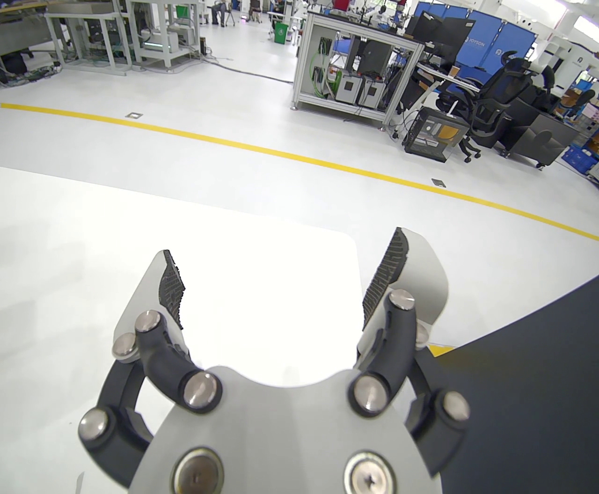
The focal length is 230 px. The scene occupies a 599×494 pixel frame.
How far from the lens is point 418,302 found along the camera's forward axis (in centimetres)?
8.7

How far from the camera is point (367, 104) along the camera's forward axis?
2.559m

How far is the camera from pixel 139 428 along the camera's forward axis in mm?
64

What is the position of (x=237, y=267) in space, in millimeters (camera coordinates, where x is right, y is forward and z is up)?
(-89, 375, -48)

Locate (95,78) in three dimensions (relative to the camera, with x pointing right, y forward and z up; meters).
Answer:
(-2.243, 2.404, 1.857)

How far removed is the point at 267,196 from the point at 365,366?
4.959 feet

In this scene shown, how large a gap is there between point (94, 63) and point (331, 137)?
3.165 metres

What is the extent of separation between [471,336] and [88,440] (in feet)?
5.023

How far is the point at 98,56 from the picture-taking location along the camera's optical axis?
276.3 cm

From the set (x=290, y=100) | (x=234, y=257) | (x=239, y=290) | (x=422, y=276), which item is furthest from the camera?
(x=290, y=100)

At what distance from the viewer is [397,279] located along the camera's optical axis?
89 mm

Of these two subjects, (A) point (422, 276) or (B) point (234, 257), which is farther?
(B) point (234, 257)

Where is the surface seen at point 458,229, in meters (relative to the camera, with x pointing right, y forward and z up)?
(1.302, 1.684, 0.076)

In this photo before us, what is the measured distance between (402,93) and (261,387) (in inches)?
123.29

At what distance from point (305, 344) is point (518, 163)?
4395 mm

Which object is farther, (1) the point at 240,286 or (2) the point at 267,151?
(2) the point at 267,151

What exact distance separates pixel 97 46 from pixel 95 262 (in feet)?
13.835

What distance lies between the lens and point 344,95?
2494 mm

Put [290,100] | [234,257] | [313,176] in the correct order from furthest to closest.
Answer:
[290,100]
[313,176]
[234,257]

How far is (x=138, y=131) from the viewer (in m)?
1.812

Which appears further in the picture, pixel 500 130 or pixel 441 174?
pixel 500 130

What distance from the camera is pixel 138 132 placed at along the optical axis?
1.793 meters

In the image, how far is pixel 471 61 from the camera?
435.3cm
